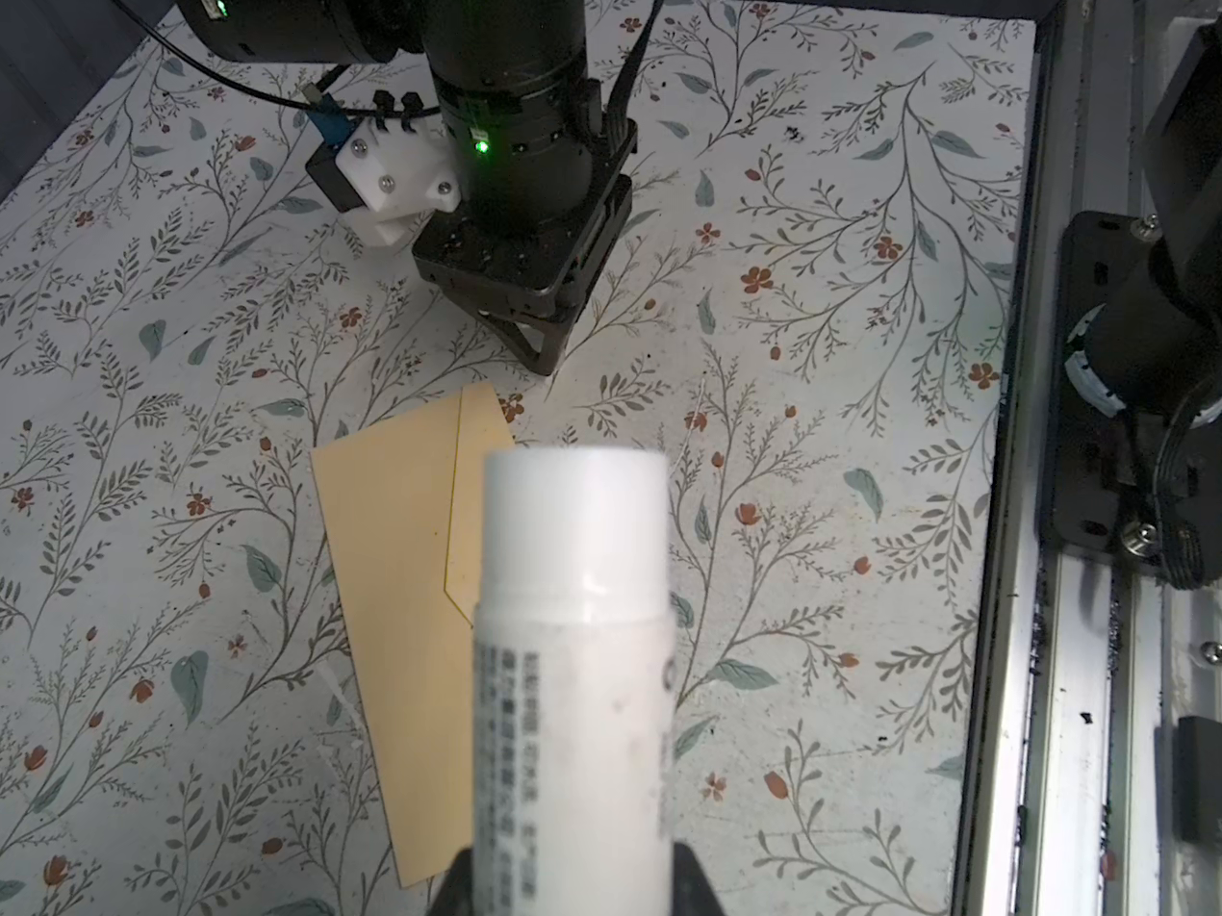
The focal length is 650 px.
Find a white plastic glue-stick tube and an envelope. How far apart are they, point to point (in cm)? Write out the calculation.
White plastic glue-stick tube: pixel (572, 620), depth ≈ 6.7 cm
Envelope: pixel (399, 479), depth ≈ 35.3 cm
Offset across the image ≈ 9.7 cm
Depth offset = 35.3 − 6.7 = 28.6 cm
Total distance = √(offset across the image² + depth offset²) = √(9.7² + 28.6²) = 30.2 cm
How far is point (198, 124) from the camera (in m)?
0.509
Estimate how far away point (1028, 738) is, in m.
0.270
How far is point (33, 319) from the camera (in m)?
0.442
